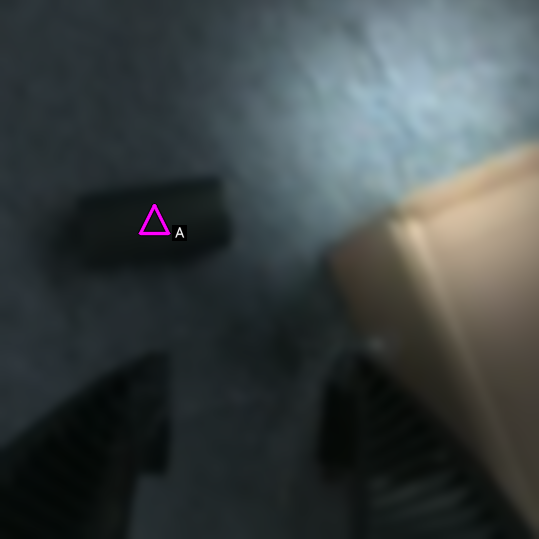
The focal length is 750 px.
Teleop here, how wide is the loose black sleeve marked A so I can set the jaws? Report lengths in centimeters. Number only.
1.8
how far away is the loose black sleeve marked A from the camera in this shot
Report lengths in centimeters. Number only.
16.9
